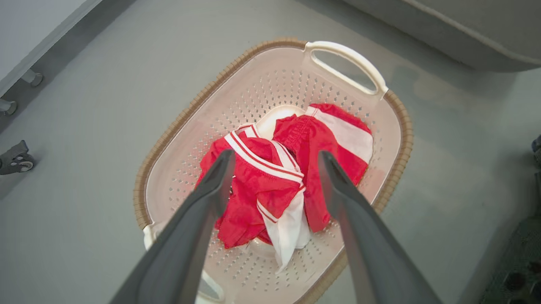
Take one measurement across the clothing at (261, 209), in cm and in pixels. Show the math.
True size ≈ 20.0 cm
Endpoints: (232, 132), (283, 267)
Size in the image = √((283 − 232)² + (267 − 132)²) = 144 px
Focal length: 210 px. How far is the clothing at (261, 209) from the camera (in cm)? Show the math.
Depth = focal length × true size / size in the image = 210 × 20.0 / 144 = 29.2 cm
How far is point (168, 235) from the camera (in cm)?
6.2
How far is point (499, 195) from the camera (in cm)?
33.8
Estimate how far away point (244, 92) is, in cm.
30.3
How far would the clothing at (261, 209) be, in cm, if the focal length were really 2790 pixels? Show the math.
Depth = focal length × true size / size in the image = 2790 × 20.0 / 144 = 387.5 cm
